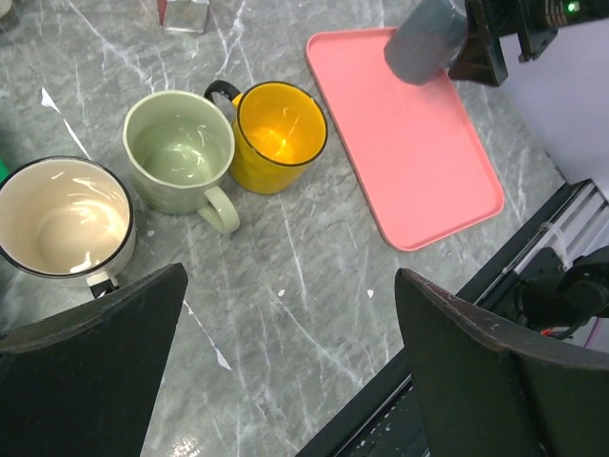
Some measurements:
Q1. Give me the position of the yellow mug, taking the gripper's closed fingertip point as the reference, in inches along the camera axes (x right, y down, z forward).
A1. (-0.8, -5.2, 10.2)

